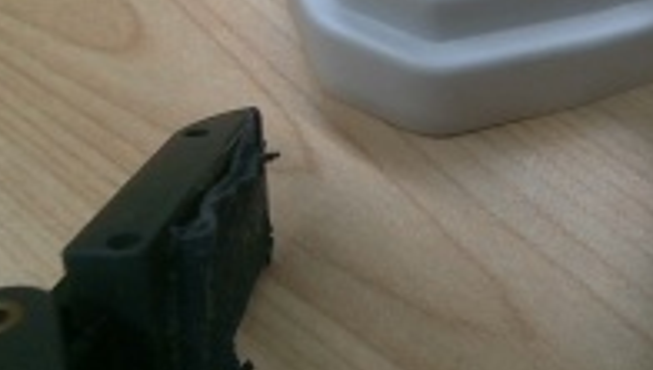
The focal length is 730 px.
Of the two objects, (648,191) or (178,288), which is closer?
(178,288)

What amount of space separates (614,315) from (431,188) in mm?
34

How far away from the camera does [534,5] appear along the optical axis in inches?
3.81

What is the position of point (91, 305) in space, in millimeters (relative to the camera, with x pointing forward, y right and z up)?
(67, -20, -10)

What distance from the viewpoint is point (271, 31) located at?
0.428 feet

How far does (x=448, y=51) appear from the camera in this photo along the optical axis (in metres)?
0.101

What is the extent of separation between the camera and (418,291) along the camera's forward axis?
0.358 ft

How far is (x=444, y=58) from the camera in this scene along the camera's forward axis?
101mm

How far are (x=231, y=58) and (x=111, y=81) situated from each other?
21mm

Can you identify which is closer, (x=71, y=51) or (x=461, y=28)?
(x=461, y=28)

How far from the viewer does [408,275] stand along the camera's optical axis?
0.362ft

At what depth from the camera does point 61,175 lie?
0.124m

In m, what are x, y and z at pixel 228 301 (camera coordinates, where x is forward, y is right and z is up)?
(0.078, -0.010, -0.012)

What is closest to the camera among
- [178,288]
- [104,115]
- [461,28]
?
[178,288]

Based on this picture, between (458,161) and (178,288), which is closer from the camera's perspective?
(178,288)

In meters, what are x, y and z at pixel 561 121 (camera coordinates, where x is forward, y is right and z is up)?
(0.117, 0.039, 0.010)

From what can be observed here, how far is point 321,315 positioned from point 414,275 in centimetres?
1.5

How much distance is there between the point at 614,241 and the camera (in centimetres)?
10.8

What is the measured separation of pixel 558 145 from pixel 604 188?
0.010 m

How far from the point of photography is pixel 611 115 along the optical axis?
0.117 meters

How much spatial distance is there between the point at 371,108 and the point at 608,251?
0.044 meters

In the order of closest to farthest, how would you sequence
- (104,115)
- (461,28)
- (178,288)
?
(178,288)
(461,28)
(104,115)

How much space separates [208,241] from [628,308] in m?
0.066
